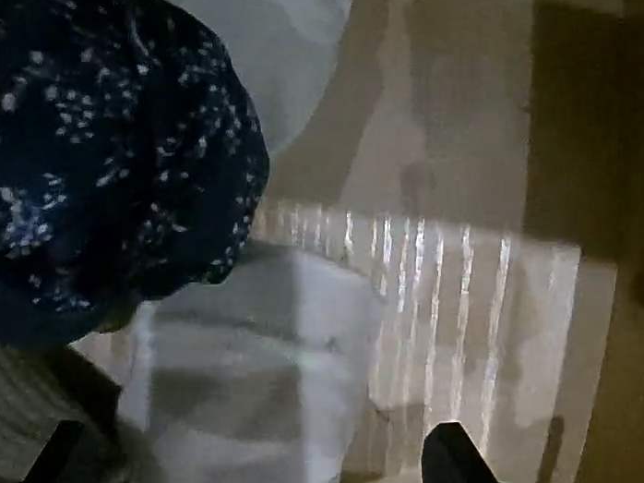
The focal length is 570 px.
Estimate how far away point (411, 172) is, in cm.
15.0
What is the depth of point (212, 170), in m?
0.089
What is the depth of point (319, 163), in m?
0.149
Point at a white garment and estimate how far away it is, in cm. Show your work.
Location: (244, 391)
Edges: (118, 424), (341, 466)
Size in the image = √((341 - 118)² + (466 - 424)²) = 227 px
Actual size ≈ 4.9 cm
Depth = focal length × actual size / size in the image = 570 × 4.9 / 227 = 12.3 cm
